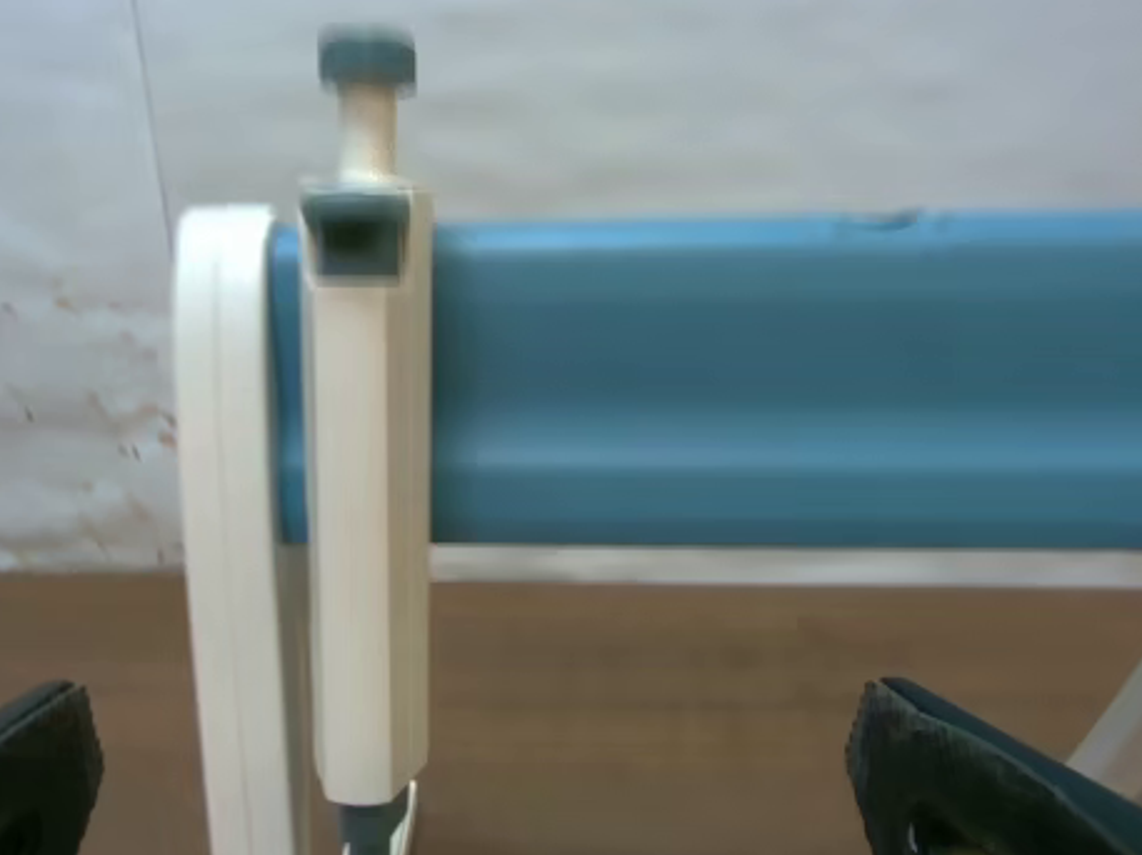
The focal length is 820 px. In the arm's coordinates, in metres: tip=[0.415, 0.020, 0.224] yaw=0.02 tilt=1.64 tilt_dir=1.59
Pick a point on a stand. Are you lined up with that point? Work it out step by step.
Stand: at (805, 381)
Spot straight below the gripper: below the picture
Gap right in the picture ~ 0.069 m
Gap up in the picture ~ 0.084 m
Picture right, in the arm's axes = (cos(yaw), sin(yaw)) = (cos(0.02), sin(0.02)) = (1.000, 0.020)
Picture up, in the arm's axes = (-sin(yaw), cos(yaw)) = (-0.020, 1.000)
Move = gap right * picture right + gap up * picture up = 0.069 * (1.000, 0.020) + 0.084 * (-0.020, 1.000) = (0.067, 0.085) m
New position = tip + move = (0.415, 0.020) + (0.067, 0.085) = (0.482, 0.105) m
Length of the move = sqrt(0.067**2 + 0.085**2) = 0.108 m
Lined up (within 0.02 m)? 0.108 >= 0.02, so no
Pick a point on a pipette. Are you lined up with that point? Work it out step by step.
Pipette: at (366, 483)
Spot straight below the gripper: below the picture
Gap right in the picture ~ -0.021 m
Gap up in the picture ~ 0.057 m
Picture right, in the arm's axes = (cos(yaw), sin(yaw)) = (cos(0.02), sin(0.02)) = (1.000, 0.020)
Picture up, in the arm's axes = (-sin(yaw), cos(yaw)) = (-0.020, 1.000)
Move = gap right * picture right + gap up * picture up = -0.021 * (1.000, 0.020) + 0.057 * (-0.020, 1.000) = (-0.022, 0.057) m
New position = tip + move = (0.415, 0.020) + (-0.022, 0.057) = (0.393, 0.077) m
Length of the move = sqrt((-0.022)**2 + 0.057**2) = 0.061 m
Lined up (within 0.02 m)? 0.061 >= 0.02, so no
